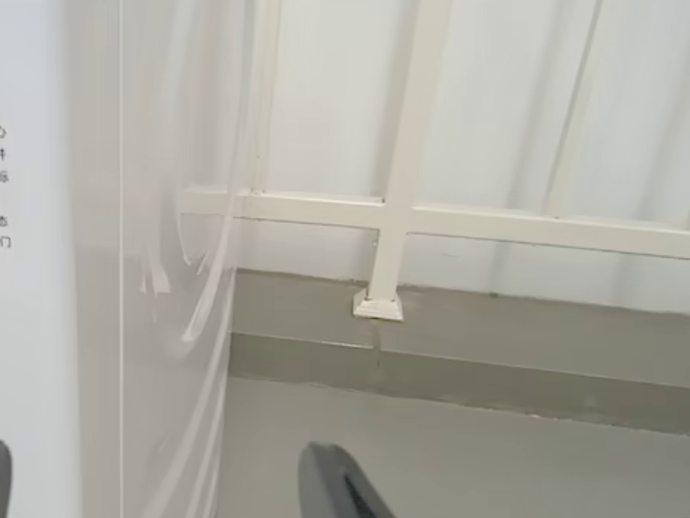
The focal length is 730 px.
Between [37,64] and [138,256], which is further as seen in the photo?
[138,256]

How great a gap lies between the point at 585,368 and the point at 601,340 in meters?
0.10

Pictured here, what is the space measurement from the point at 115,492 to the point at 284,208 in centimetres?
79.9

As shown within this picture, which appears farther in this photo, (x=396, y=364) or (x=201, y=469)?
(x=396, y=364)

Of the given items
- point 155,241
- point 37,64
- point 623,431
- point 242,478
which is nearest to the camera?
point 37,64

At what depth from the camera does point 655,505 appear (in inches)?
35.22

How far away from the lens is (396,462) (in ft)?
2.95

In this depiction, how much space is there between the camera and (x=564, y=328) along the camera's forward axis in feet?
3.85

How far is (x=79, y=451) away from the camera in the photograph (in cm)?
23.8

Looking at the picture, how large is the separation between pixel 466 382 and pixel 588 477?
0.19m

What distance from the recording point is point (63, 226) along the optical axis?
0.21m

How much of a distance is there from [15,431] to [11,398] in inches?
0.53

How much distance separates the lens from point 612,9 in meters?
1.07

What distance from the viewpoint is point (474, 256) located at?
4.016ft

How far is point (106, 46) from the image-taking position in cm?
22.3

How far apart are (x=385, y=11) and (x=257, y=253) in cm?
37.7

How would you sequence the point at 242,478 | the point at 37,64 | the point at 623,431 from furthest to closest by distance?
the point at 623,431 > the point at 242,478 > the point at 37,64

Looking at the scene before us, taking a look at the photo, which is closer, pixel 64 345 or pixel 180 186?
pixel 64 345

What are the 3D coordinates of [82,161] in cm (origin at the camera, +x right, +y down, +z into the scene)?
(-7.7, -3.1, 21.2)

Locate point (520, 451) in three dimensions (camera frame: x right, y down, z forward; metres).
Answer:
(0.205, 0.236, 0.958)

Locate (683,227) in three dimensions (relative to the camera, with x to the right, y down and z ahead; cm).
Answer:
(44.1, -3.6, 115.8)

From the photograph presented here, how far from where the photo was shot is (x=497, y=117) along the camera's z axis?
3.660ft

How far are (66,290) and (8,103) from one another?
0.06m
